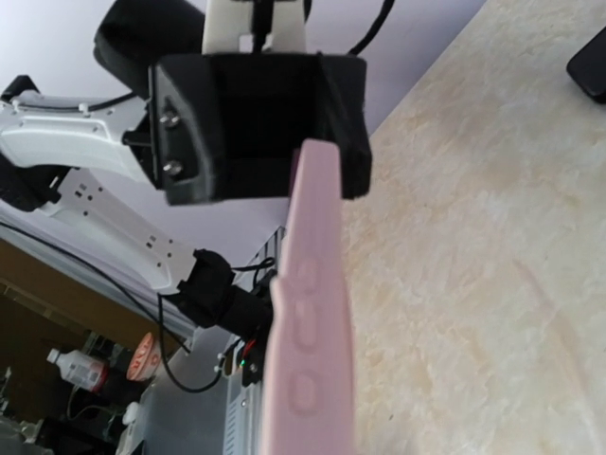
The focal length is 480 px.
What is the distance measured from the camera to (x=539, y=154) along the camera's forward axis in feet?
1.267

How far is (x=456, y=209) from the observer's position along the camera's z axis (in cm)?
44.8

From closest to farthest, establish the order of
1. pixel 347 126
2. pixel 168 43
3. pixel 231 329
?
pixel 347 126, pixel 168 43, pixel 231 329

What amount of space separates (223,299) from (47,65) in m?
0.456

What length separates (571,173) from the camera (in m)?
0.343

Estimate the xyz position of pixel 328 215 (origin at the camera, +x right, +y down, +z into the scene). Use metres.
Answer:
(0.006, -0.003, 0.103)

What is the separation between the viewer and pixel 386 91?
28.74 inches

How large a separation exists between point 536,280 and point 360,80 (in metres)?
0.220

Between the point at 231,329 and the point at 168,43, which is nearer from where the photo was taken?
the point at 168,43

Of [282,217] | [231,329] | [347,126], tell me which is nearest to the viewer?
[347,126]

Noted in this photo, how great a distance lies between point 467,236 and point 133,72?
0.996ft

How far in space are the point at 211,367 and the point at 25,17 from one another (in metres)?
0.623

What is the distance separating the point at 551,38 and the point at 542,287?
29.1 cm

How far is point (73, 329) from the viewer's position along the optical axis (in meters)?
5.944

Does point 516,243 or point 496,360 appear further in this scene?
point 516,243

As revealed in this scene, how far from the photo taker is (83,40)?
66.5 cm

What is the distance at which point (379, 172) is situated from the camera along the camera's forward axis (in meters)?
0.640

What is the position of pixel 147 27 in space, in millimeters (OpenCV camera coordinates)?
(-86, -113, 255)

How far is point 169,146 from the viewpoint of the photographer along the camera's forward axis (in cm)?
20.3

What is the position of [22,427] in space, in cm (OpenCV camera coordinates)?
(-184.0, 132.7, 282.0)

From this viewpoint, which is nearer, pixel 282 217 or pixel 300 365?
pixel 300 365

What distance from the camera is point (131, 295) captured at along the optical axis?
864mm
